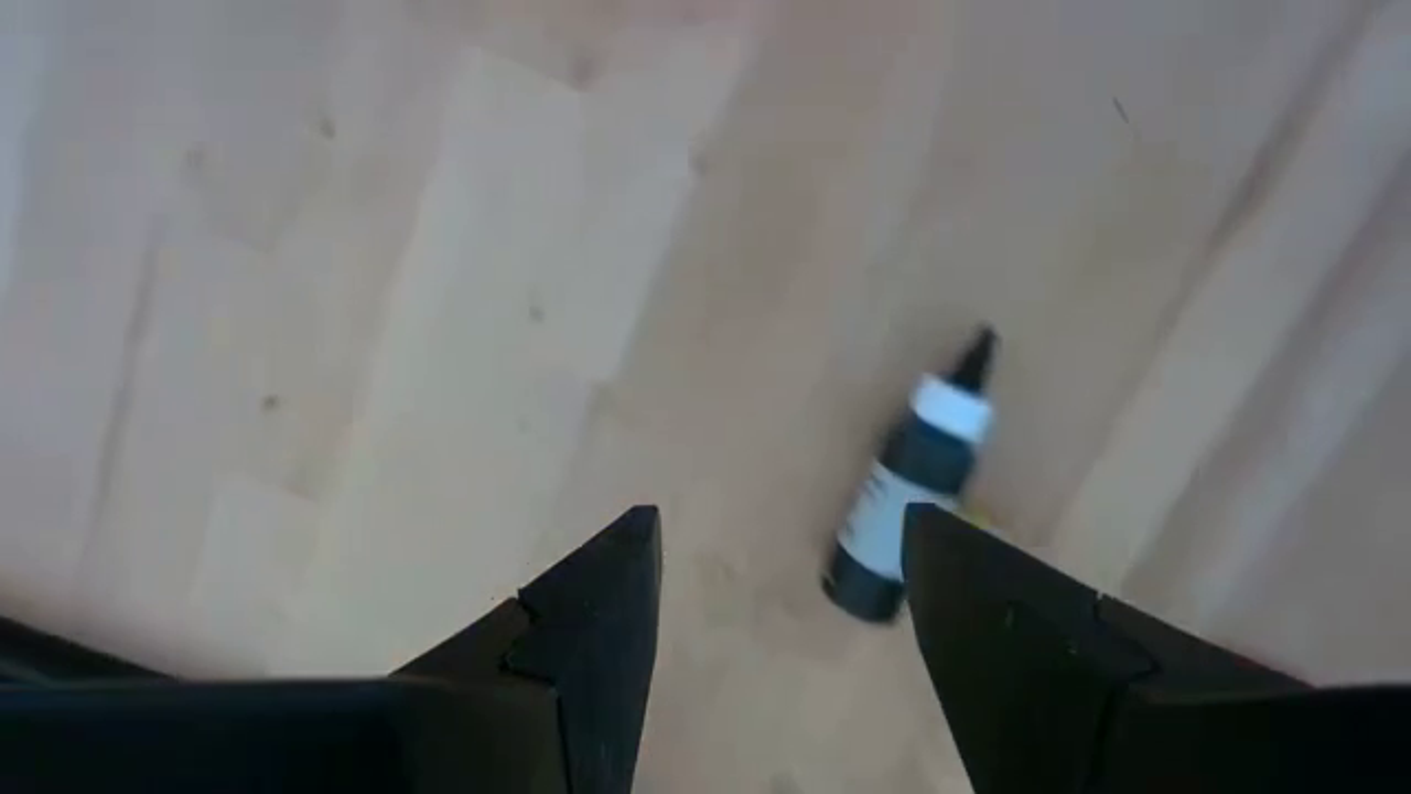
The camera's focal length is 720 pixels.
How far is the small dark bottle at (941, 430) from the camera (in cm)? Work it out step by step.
Physical span ≈ 12.3 cm
Edges: (847, 611), (993, 332)
Span in pixels = √((993 − 847)² + (611 − 332)²) = 315 px
Distance from the camera = focal length × physical span / span in pixels = 720 × 12.3 / 315 = 28.1 cm
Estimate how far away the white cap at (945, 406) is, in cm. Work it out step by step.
Physical span ≈ 3.0 cm
Edges: (913, 392), (989, 426)
Span in pixels = √((989 − 913)² + (426 − 392)²) = 83 px
Distance from the camera = focal length × physical span / span in pixels = 720 × 3.0 / 83 = 26.0 cm
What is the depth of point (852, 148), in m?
0.258
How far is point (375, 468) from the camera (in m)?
0.300
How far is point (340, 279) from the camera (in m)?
0.276
